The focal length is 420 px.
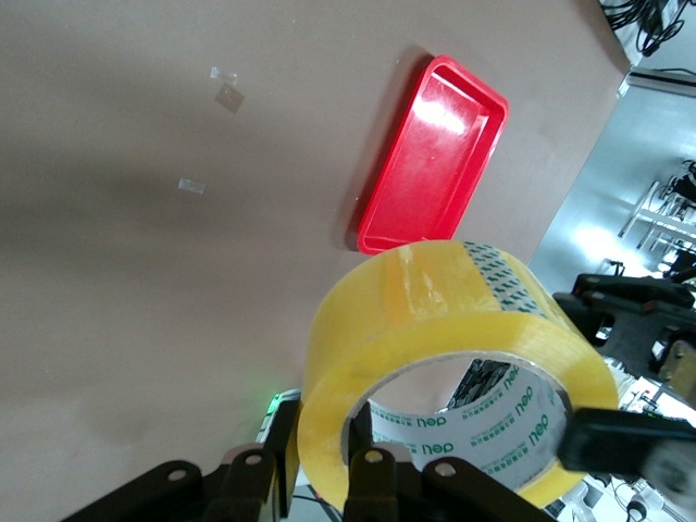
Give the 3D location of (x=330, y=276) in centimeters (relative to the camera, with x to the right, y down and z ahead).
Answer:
(-3.8, 2.0, 74.9)

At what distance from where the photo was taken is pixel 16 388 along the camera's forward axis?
1.611ft

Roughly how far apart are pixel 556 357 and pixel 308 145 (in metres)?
0.514

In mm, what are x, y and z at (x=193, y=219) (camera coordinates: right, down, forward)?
(-201, -59, 534)

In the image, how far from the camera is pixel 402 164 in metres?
0.725

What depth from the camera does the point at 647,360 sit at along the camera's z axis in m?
0.239

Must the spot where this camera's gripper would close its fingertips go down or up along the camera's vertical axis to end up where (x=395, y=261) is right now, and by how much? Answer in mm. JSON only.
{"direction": "up", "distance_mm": 64}

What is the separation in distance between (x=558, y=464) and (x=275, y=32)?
19.94 inches

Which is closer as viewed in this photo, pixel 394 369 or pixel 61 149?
pixel 394 369

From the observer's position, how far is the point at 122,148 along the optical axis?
0.443m

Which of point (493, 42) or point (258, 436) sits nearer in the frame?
point (493, 42)

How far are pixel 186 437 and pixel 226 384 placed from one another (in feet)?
0.380

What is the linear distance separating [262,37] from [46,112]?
9.32 inches

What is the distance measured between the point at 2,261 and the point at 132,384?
24.7 cm

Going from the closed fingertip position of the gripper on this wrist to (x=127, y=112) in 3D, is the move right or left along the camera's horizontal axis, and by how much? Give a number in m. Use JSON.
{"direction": "left", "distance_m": 0.220}

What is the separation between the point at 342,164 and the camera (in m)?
0.646

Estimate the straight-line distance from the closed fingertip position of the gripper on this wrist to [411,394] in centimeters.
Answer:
99.4

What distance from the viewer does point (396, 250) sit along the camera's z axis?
168mm

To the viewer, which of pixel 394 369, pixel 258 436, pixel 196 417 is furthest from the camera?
pixel 258 436

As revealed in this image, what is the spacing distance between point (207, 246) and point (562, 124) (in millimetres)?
903

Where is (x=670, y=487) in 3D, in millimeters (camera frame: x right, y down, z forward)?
(120, 83, 157)

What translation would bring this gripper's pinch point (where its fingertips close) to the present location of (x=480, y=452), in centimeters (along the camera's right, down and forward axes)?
(6.4, 1.6, 1.0)

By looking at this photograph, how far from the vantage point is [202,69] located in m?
0.457

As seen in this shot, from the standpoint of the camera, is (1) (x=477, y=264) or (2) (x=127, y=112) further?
(2) (x=127, y=112)

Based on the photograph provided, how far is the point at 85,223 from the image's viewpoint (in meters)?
0.455

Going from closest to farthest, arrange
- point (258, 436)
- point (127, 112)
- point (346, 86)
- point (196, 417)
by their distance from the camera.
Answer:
point (127, 112) → point (346, 86) → point (196, 417) → point (258, 436)

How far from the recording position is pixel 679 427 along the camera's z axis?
152 mm
